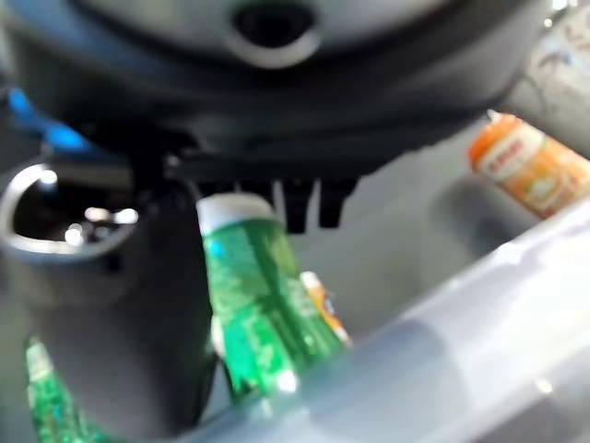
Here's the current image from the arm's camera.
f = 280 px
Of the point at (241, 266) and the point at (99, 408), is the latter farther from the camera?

no

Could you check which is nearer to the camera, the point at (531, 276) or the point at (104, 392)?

point at (104, 392)

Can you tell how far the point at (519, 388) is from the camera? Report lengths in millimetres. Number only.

61

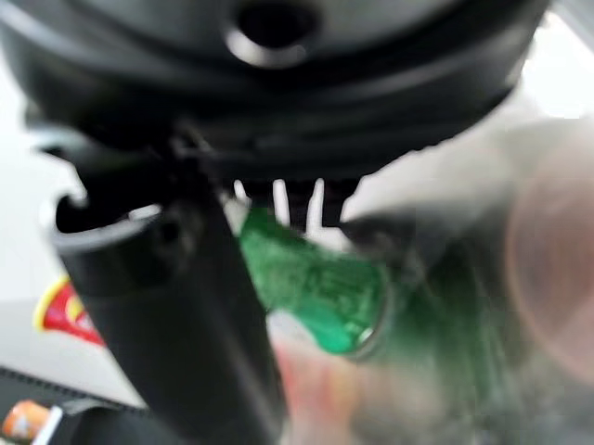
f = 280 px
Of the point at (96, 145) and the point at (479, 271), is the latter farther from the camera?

yes

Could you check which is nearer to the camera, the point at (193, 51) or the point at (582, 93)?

point at (193, 51)

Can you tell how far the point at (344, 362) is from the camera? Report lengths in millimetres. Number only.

163

